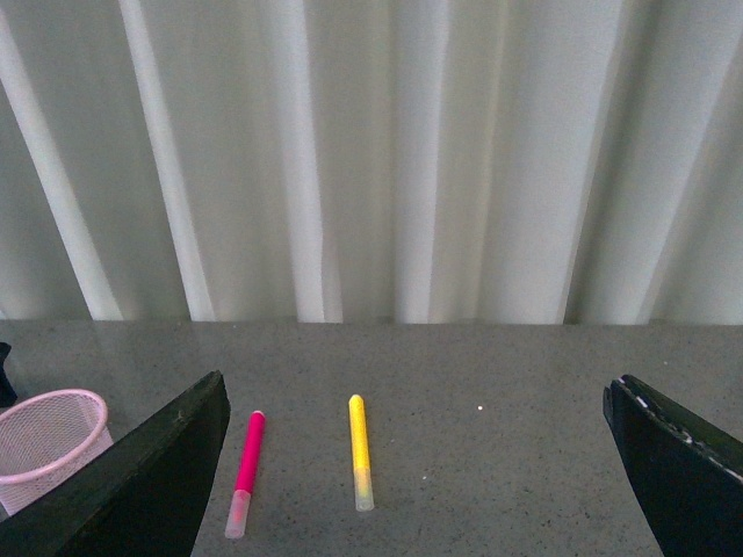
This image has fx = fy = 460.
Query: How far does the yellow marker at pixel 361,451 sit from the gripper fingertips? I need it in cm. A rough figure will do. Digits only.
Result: 36
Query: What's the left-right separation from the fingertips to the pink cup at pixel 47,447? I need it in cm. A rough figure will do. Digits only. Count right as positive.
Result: -28
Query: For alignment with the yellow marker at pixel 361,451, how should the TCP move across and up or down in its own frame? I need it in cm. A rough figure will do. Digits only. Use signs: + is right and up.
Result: [-2, -28]
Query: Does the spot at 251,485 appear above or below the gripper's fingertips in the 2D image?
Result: Below
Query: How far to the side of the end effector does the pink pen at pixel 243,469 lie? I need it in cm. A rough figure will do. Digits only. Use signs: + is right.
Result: -13
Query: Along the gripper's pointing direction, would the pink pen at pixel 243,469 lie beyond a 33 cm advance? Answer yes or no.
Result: No
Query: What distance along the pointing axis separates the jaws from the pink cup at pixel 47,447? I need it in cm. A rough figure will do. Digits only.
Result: 18
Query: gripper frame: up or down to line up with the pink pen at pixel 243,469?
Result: down
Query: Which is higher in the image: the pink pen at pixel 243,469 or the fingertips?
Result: The fingertips
